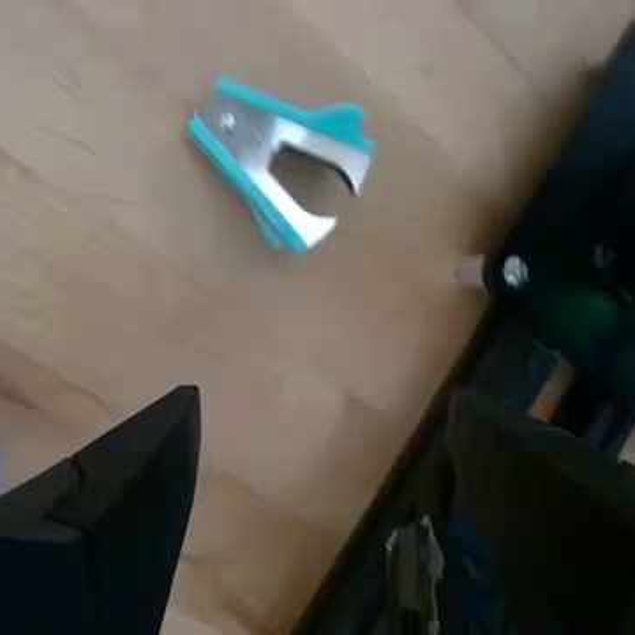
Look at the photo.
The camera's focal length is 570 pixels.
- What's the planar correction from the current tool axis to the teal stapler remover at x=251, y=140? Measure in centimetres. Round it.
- 2 centimeters to the left and 5 centimeters up, then it's aligned.
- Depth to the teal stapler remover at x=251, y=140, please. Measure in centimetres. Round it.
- The depth is 17 centimeters.
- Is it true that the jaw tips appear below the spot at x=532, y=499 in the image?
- No.
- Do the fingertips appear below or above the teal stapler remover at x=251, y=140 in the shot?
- In the shot, the fingertips are below the teal stapler remover at x=251, y=140.
